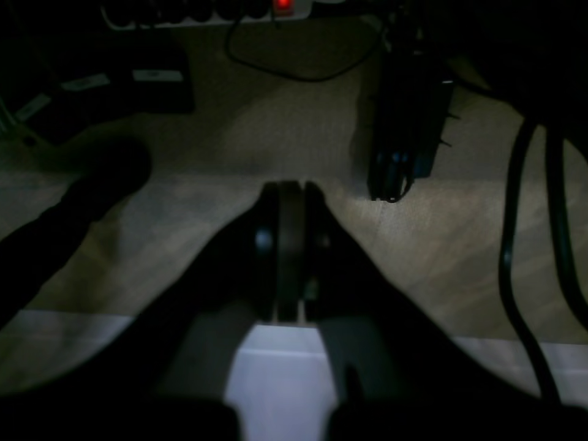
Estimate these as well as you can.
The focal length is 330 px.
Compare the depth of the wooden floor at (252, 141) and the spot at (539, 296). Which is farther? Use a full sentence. Between the wooden floor at (252, 141) and the spot at (539, 296), the one lying at greater depth is the spot at (539, 296).
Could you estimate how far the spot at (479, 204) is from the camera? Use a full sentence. The spot at (479, 204) is at a depth of 0.769 m.
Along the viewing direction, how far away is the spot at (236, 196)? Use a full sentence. In this image, the depth of the spot at (236, 196) is roughly 0.778 m.
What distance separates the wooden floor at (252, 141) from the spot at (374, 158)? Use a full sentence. The spot at (374, 158) lies at a distance from the wooden floor at (252, 141) of about 0.249 m.
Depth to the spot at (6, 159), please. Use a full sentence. The camera sees the spot at (6, 159) at a depth of 0.735 m.
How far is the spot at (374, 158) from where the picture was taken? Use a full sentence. The estimated depth of the spot at (374, 158) from the camera is 0.664 m.
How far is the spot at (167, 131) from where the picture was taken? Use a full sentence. The camera depth at the spot at (167, 131) is 0.685 m.
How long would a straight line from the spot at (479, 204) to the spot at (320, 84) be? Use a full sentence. The Euclidean distance from the spot at (479, 204) to the spot at (320, 84) measures 0.458 m.
